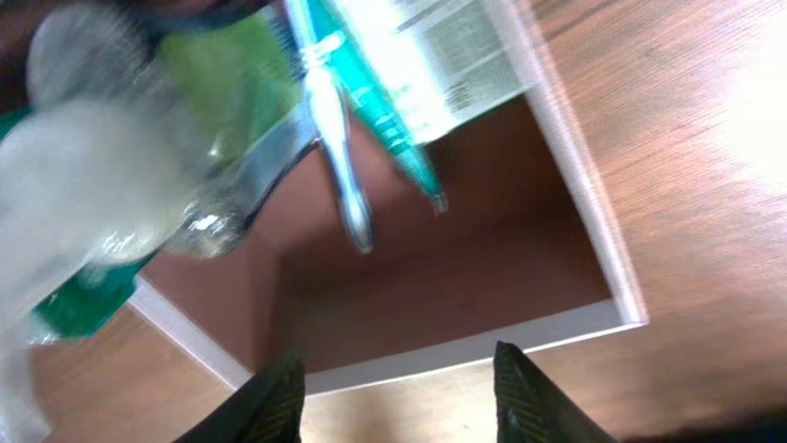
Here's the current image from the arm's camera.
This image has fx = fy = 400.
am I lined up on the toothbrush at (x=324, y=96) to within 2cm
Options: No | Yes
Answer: No
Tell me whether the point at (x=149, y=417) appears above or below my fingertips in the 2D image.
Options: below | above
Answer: below
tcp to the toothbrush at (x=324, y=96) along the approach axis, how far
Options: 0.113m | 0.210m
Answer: 0.113m
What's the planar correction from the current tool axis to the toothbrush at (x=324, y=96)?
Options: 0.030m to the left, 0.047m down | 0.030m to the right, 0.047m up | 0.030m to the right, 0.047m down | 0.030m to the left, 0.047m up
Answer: 0.030m to the left, 0.047m up
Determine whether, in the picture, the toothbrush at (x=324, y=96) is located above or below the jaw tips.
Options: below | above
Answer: above
